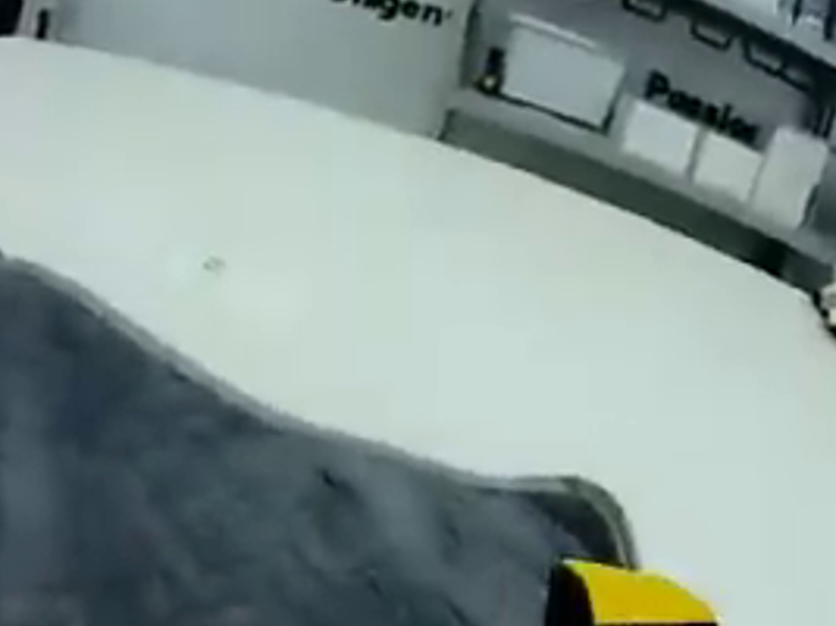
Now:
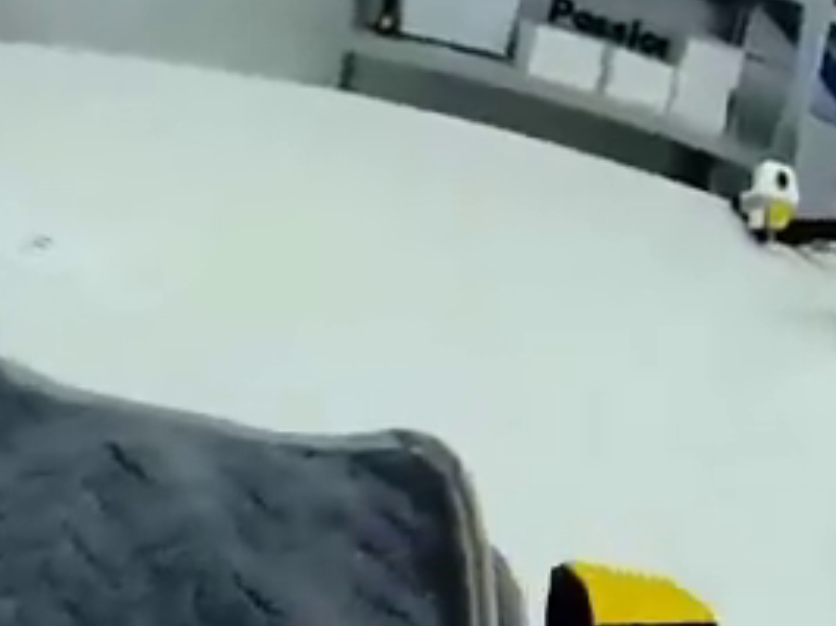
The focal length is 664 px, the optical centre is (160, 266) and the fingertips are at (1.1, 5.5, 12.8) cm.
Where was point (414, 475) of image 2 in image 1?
[582, 519]
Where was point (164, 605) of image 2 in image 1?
[382, 617]
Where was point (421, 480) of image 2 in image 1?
[588, 523]
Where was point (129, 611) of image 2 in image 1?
[351, 622]
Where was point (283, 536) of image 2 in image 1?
[469, 562]
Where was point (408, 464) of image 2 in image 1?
[577, 508]
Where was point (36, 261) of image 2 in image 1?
[208, 282]
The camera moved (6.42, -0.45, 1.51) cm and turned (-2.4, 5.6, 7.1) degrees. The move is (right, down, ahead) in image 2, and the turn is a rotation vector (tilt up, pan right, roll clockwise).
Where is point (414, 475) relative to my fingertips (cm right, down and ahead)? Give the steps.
In image 1: (582, 519)
Lens distortion: too large to triangulate
Depth by eye ≈ 21.3 cm
Right of the camera ≈ 8.9 cm
Down from the camera ≈ 7.4 cm
Offset = (right, down, depth) - fingertips = (8.9, 7.4, 21.3) - (1.1, 5.5, 12.8) = (7.8, 1.9, 8.5) cm
Between the fingers? no
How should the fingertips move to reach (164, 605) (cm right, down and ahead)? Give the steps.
In image 1: (382, 617)
Lens distortion: too large to triangulate
Depth by eye ≈ 18.0 cm
Right of the camera ≈ 0.1 cm
Down from the camera ≈ 10.1 cm
Offset = (right, down, depth) - fingertips = (0.1, 10.1, 18.0) - (1.1, 5.5, 12.8) = (-1.0, 4.6, 5.2) cm
Between the fingers? no
